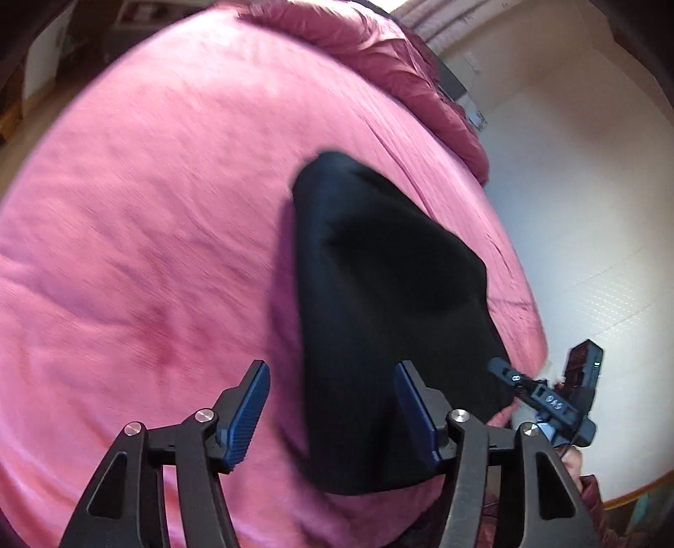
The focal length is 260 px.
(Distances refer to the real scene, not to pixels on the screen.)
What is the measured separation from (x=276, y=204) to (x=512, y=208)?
2.063m

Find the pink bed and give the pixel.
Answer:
[148,253]

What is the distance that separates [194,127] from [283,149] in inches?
4.05

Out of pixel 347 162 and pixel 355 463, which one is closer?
pixel 355 463

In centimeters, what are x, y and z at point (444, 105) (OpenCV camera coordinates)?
(56.2, -93.8, 95.1)

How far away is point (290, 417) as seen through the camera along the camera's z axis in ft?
0.510

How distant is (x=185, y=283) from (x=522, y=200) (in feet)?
7.155

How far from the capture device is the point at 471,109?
1631 mm

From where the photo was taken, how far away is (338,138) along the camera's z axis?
1.135 ft

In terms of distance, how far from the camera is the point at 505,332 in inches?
20.32

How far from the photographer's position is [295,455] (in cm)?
14.6

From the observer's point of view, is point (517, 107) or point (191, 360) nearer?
point (191, 360)

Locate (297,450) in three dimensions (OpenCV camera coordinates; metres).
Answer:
(-0.022, 0.103, 0.148)

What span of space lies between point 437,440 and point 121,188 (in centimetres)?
23.8

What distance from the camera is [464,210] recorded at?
64.5 cm

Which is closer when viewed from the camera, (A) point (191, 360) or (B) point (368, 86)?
(A) point (191, 360)

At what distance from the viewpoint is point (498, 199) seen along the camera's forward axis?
1.675 m

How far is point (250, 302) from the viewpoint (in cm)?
16.9
